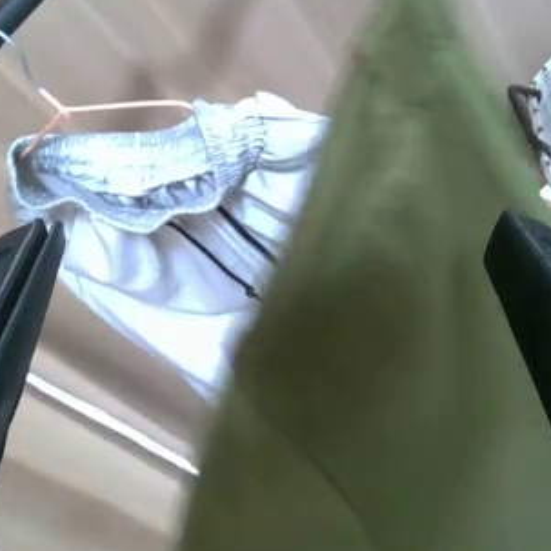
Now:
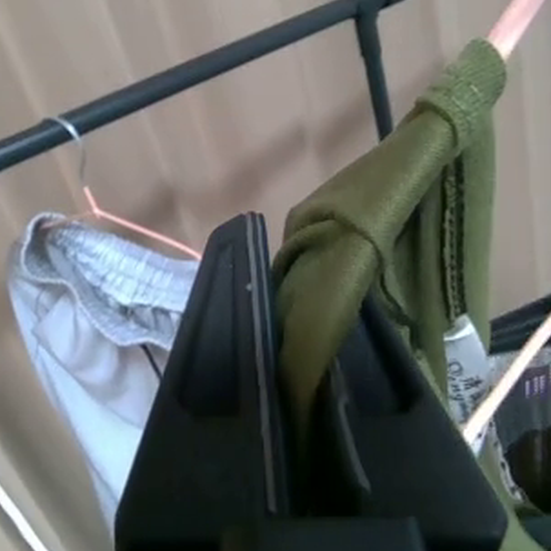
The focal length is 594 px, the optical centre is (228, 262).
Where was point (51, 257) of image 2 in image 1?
[46, 183]
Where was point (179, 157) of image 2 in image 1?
[136, 33]
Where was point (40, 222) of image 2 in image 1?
[18, 151]
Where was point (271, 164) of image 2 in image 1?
[236, 3]
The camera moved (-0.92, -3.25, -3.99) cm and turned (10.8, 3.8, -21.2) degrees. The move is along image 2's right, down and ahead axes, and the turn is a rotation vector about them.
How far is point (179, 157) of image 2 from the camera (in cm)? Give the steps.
In image 1: (136, 33)
Lens distortion: small
Without the rotation = (136, 33) rotated by (-10.8, -3.8, 21.2) degrees = (168, 127)
Parallax in y = 127 - 157 = -30 px
Pixels from centre = 127 - 262 = -135 px
Depth = (focal length * move down - pixels from centre * move ahead) / parallax = (594 * (-3.25) - (-135) * (-3.99)) / (-30) = (-1930.5 - 538.65) / (-30) = -2469.15 / (-30) = 82.3 cm
